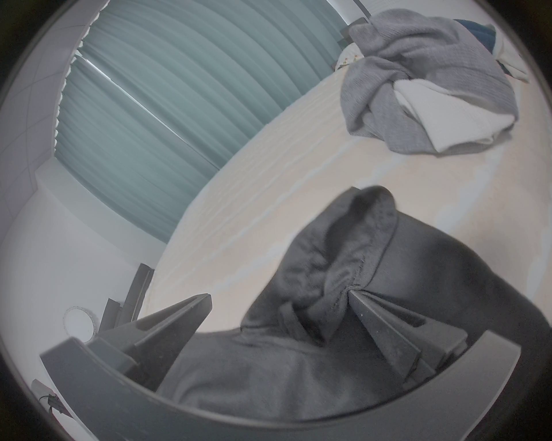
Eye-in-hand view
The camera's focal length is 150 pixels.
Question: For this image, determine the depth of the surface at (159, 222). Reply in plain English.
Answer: The distance between the lens and the surface at (159, 222) is 177.6 centimetres.

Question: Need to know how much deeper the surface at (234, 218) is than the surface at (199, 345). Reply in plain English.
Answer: Behind the surface at (199, 345), at a greater camera distance, sits the surface at (234, 218), by 15.3 centimetres.

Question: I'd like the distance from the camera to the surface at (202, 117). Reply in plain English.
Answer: The range from the camera to the surface at (202, 117) is 101.4 centimetres.

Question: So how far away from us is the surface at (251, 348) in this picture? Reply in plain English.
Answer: From where the picture was taken, the surface at (251, 348) is about 10.1 centimetres away.

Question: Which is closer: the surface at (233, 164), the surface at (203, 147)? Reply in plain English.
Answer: The surface at (233, 164) and the surface at (203, 147) differ in depth, and the closer of them is the surface at (233, 164).

